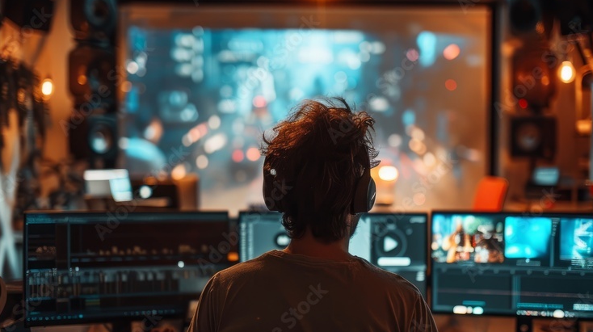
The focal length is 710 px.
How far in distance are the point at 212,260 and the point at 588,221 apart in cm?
129

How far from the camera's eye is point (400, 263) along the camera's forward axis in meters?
2.53

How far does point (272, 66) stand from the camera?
682 cm

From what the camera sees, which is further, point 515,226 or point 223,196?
point 223,196

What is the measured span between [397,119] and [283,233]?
4.45 m

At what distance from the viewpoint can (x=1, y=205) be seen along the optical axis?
4898mm

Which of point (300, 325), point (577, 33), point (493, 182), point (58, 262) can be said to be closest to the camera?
point (300, 325)

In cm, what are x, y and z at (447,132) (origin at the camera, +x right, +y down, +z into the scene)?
(145, -32, 681)

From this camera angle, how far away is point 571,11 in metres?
4.36

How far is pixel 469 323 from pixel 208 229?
3.65 ft

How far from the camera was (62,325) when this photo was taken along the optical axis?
2.32m

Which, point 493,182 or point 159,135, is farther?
point 159,135

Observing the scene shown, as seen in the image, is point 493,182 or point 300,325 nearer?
point 300,325

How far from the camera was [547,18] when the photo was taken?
15.7ft

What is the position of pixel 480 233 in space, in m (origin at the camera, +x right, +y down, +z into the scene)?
(0.63, 0.23, 2.41)

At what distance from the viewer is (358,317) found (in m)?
1.44

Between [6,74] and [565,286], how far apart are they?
3729mm

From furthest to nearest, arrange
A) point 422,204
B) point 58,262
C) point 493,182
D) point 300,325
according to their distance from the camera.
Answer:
1. point 422,204
2. point 493,182
3. point 58,262
4. point 300,325

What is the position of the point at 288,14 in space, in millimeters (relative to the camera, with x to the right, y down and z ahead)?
(-80, -1449, 6806)

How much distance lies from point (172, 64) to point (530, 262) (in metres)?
5.04

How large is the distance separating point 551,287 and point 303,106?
4.13 ft

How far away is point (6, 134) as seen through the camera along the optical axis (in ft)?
16.5

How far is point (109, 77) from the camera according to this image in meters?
5.70
